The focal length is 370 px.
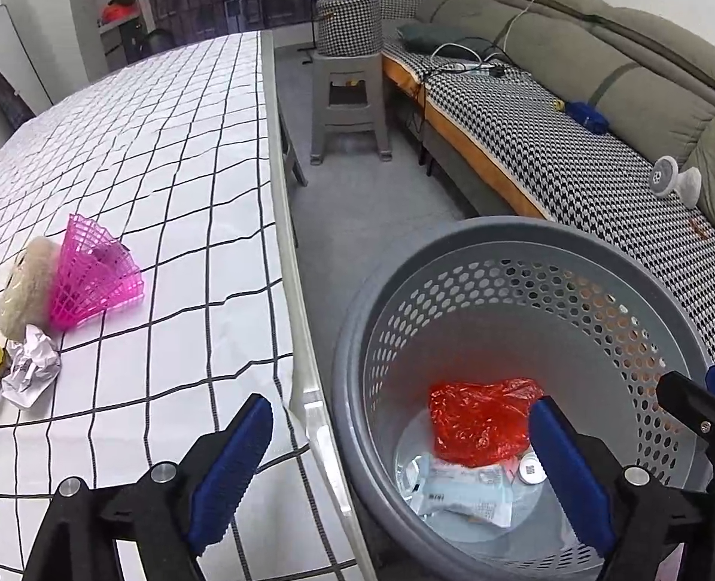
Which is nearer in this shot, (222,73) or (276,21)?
(222,73)

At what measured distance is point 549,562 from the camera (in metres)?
0.161

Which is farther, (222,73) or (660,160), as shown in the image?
(660,160)

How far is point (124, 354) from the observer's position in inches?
6.89

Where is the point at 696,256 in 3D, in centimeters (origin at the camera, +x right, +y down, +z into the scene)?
(79.0, -9.1, 58.5)

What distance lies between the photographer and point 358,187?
148.0 centimetres

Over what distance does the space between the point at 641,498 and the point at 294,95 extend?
2536 mm

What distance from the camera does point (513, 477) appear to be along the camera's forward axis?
1.080 ft

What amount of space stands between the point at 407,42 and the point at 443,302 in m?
1.598

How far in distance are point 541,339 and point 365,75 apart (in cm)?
140.2

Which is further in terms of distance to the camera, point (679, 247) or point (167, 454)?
point (679, 247)

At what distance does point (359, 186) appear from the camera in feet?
4.876

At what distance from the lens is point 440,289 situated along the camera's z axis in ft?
0.934

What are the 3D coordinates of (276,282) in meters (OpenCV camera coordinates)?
(-0.043, -0.005, 0.194)

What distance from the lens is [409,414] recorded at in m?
0.369

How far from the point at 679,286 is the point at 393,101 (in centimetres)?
144.2

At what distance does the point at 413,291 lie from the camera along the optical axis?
25.8 cm

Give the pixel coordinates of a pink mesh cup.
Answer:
(93,274)

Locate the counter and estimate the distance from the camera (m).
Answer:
(174, 152), 0.317 m

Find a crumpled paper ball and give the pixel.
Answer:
(33,367)
